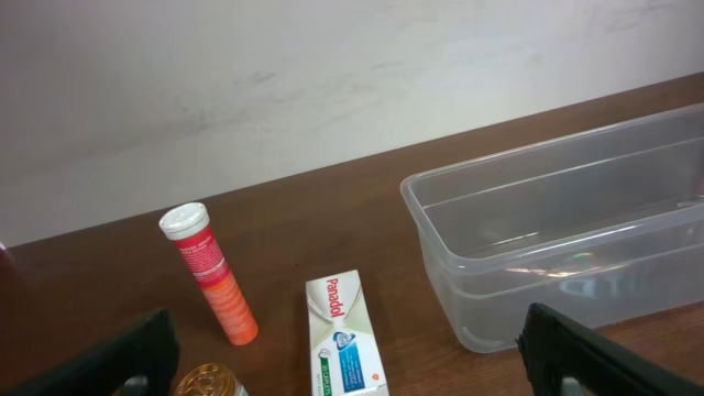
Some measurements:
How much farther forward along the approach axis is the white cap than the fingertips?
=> 5.9 inches
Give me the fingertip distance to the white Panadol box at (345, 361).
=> 7.1 inches
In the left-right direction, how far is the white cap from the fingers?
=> left: 4.7 inches
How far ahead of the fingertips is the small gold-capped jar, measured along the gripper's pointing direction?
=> 3.3 inches
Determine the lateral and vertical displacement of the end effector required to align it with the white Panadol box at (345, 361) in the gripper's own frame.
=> left: 0.2 inches; down: 5.7 inches
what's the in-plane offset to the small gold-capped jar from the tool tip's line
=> left: 3.7 inches; down: 5.4 inches
